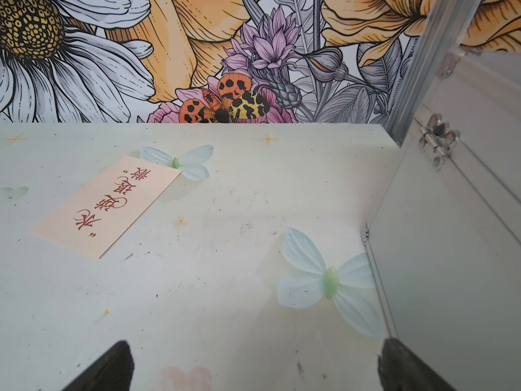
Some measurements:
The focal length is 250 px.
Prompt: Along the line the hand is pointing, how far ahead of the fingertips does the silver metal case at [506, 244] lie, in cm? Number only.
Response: 2.5

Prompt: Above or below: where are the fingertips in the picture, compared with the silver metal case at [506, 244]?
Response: below

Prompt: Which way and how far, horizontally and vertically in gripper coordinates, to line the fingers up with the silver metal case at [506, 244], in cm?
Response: right by 10.4, then up by 2.8

